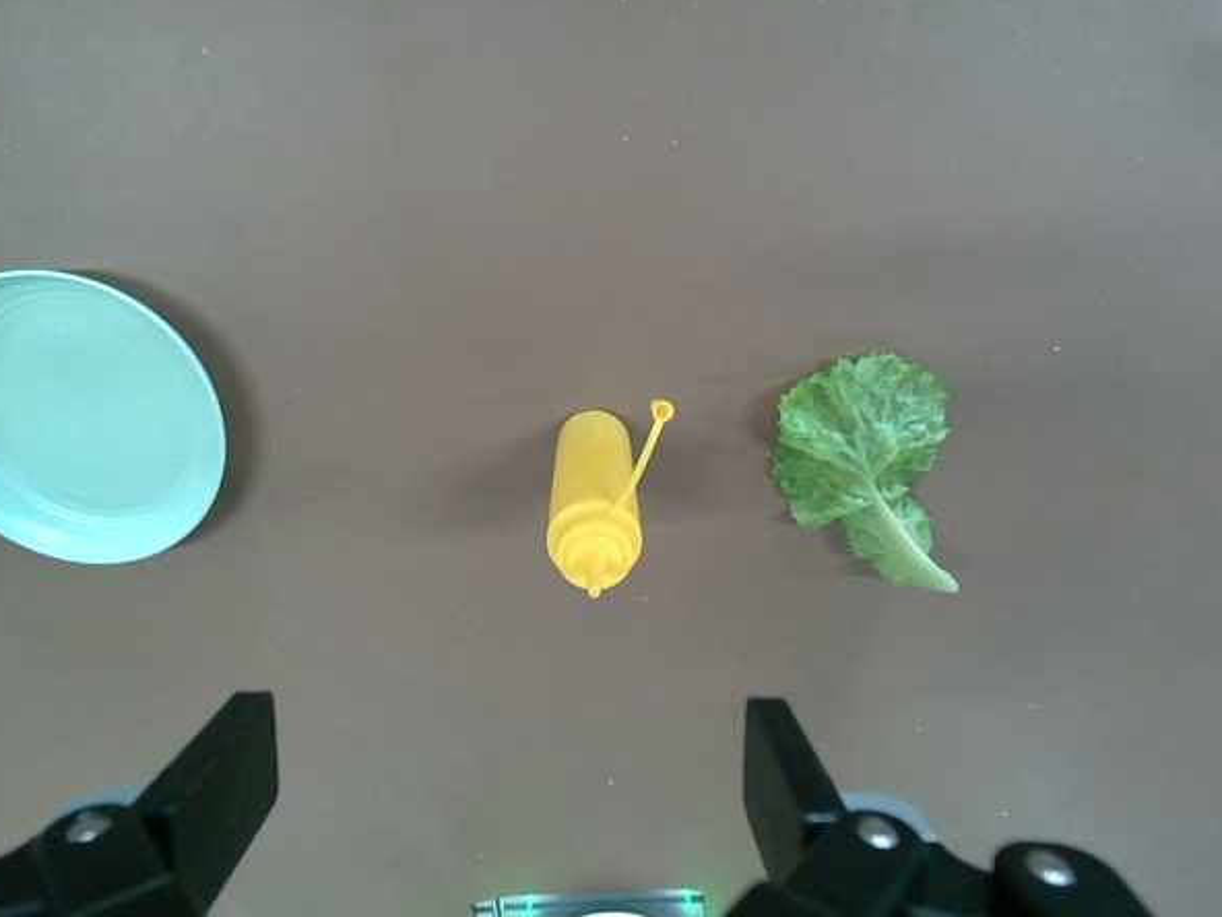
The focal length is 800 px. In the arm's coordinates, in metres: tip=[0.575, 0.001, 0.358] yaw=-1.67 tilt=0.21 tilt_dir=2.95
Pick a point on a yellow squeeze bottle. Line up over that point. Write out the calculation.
Yellow squeeze bottle: pixel (595, 533)
Going straight down, the gripper lands at: (558, 338)
Gap right in the image ≈ 0.020 m
Gap up in the image ≈ -0.063 m
Image right, in the arm's axes = (cos(yaw), sin(yaw)) = (cos(-1.67), sin(-1.67)) = (-0.099, -0.995)
Image up, in the arm's axes = (-sin(yaw), cos(yaw)) = (0.995, -0.099)
Move = gap right × image right + gap up × image up = 0.020 × (-0.099, -0.995) + (-0.063) × (0.995, -0.099) = (-0.065, -0.014) m
Target = tip + move = (0.575, 0.001) + (-0.065, -0.014) = (0.510, -0.013) m
Distance to move = √((-0.065)² + (-0.014)²) = 0.066 m
Lined up before moving (within 0.02 m)? 0.066 ≥ 0.02, so no
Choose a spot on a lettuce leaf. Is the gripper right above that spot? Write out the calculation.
Lettuce leaf: pixel (861, 432)
Going straight down, the gripper lands at: (558, 338)
Gap right in the image ≈ 0.190 m
Gap up in the image ≈ -0.057 m
Image right, in the arm's axes = (cos(yaw), sin(yaw)) = (cos(-1.67), sin(-1.67)) = (-0.099, -0.995)
Image up, in the arm's axes = (-sin(yaw), cos(yaw)) = (0.995, -0.099)
Move = gap right × image right + gap up × image up = 0.190 × (-0.099, -0.995) + (-0.057) × (0.995, -0.099) = (-0.076, -0.183) m
Target = tip + move = (0.575, 0.001) + (-0.076, -0.183) = (0.499, -0.182) m
Distance to move = √((-0.076)² + (-0.183)²) = 0.198 m
Lined up (within 0.02 m)? 0.198 ≥ 0.02, so no
